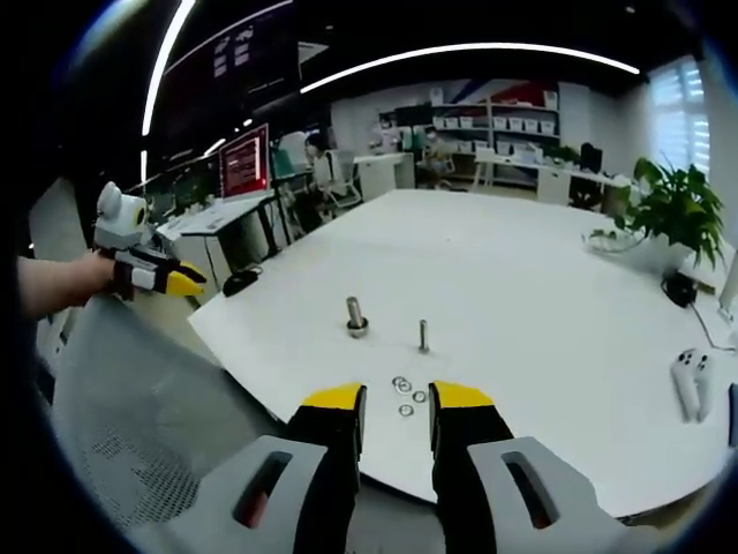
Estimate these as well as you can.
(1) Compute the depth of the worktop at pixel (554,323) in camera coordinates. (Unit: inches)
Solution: Around 13.6 inches.
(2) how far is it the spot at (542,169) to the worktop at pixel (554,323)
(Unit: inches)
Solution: Around 108.7 inches.
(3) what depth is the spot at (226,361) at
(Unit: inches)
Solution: Around 13.9 inches.
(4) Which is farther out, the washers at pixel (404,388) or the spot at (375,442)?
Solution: The washers at pixel (404,388).
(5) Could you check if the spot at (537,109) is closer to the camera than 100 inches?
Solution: No.
